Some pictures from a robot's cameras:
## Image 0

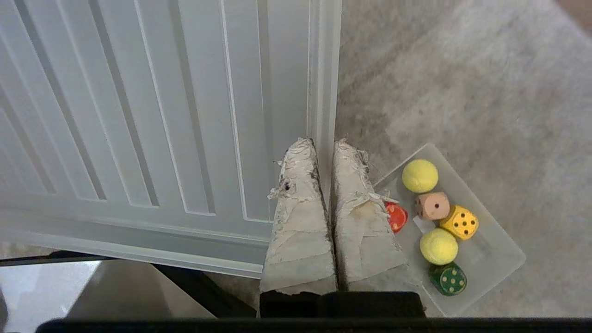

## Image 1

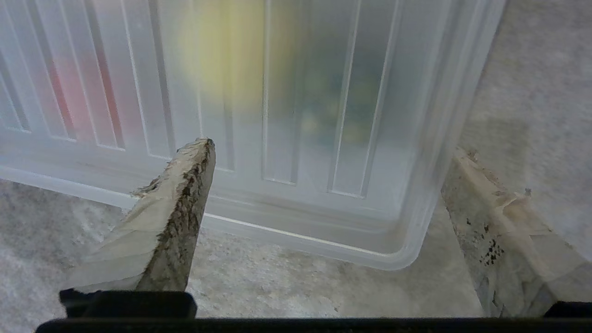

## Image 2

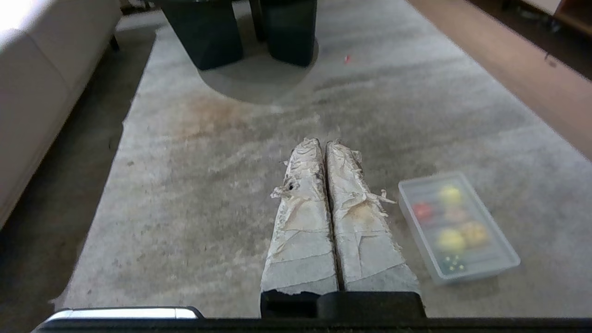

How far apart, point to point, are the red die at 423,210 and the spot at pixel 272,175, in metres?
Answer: 0.457 m
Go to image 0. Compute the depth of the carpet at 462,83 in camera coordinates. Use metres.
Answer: 0.623 m
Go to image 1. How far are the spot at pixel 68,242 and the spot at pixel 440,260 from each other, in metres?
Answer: 0.377 m
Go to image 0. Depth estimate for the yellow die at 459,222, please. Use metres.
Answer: 0.545 m
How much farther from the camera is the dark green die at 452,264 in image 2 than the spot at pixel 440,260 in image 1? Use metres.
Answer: 0.434 m
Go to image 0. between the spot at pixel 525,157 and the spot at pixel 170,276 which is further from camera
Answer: The spot at pixel 525,157
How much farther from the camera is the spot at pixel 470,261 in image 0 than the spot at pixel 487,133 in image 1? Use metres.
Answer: 0.388 m
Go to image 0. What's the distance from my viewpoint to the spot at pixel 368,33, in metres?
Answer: 0.644 m
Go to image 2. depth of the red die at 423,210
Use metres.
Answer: 0.770 m
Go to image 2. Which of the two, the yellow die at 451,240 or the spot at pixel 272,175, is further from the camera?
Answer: The spot at pixel 272,175
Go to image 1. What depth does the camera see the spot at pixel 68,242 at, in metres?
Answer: 0.324 m
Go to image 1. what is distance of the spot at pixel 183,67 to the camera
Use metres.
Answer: 0.188 m
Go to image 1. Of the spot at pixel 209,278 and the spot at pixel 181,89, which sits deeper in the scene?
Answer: The spot at pixel 209,278
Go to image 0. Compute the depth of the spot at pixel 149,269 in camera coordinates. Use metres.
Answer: 0.371 m
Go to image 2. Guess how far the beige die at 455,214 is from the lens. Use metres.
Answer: 0.754 m
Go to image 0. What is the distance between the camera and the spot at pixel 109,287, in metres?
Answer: 0.371 m
